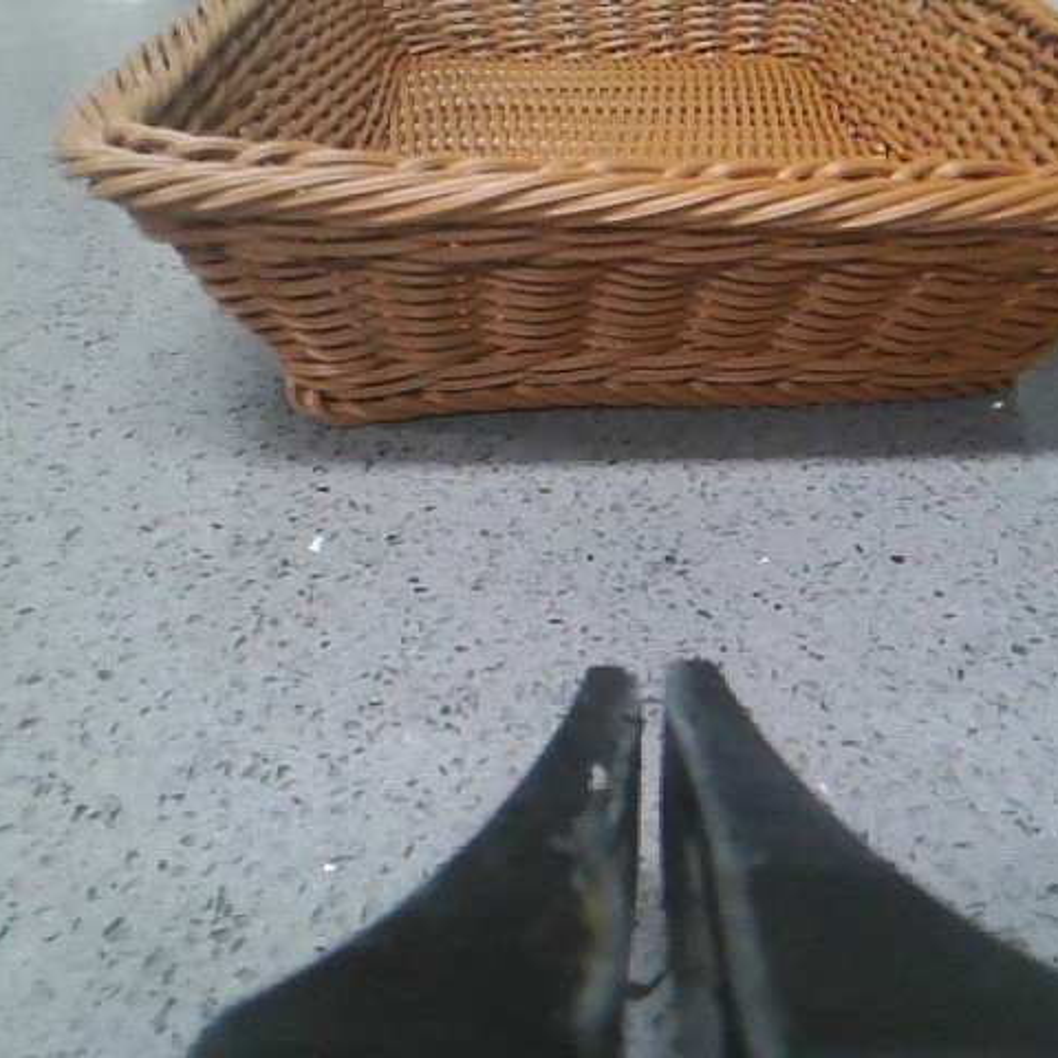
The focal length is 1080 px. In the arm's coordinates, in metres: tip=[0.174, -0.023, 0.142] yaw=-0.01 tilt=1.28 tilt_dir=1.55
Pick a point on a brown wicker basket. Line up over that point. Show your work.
Brown wicker basket: pixel (671, 208)
Where the gripper would land: (620, 983)
Offset right in the picture: about 0.002 m
Offset up in the picture: about 0.109 m
Picture right, in the arm's axes = (cos(yaw), sin(yaw)) = (cos(-0.01), sin(-0.01)) = (1.000, -0.010)
Picture up, in the arm's axes = (-sin(yaw), cos(yaw)) = (0.010, 1.000)
Move = offset right * picture right + offset up * picture up = 0.002 * (1.000, -0.010) + 0.109 * (0.010, 1.000) = (0.003, 0.109) m
New position = tip + move = (0.174, -0.023) + (0.003, 0.109) = (0.177, 0.086) m
Distance to move = sqrt(0.003^2 + 0.109^2) = 0.109 m
Lined up before moving (within 0.02 m)? 0.109 >= 0.02, so no
